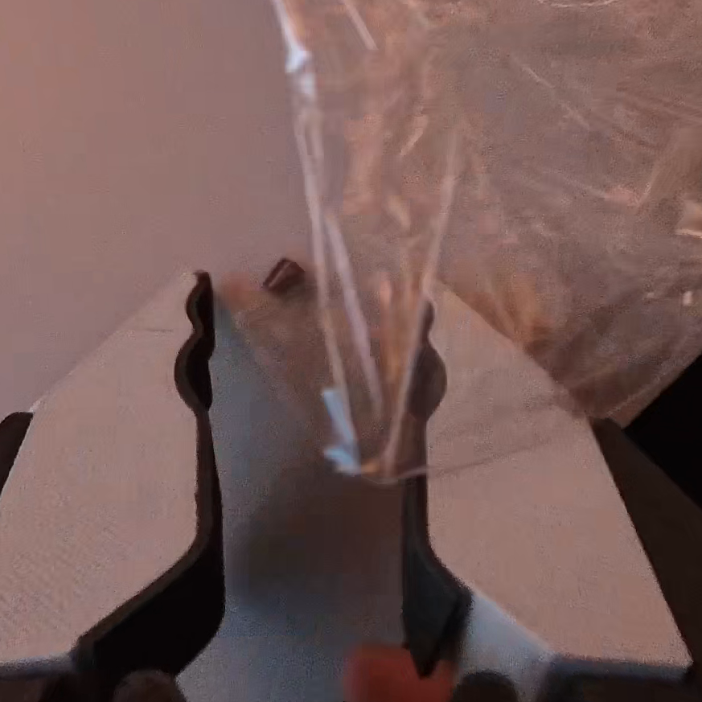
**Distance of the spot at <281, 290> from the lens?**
15.5 centimetres.

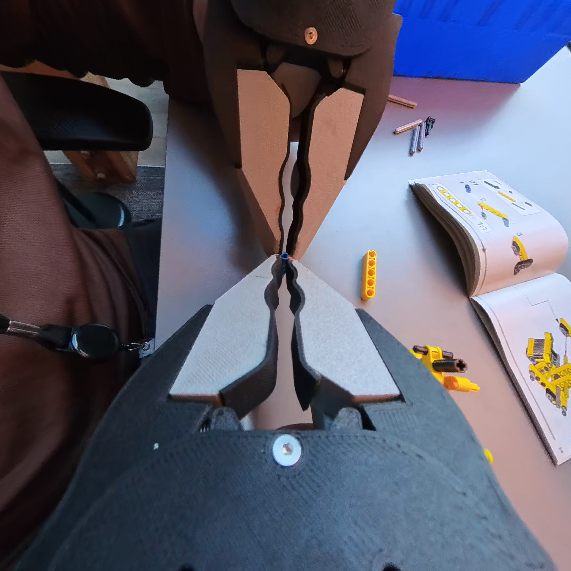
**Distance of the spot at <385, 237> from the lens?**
20.3 centimetres.

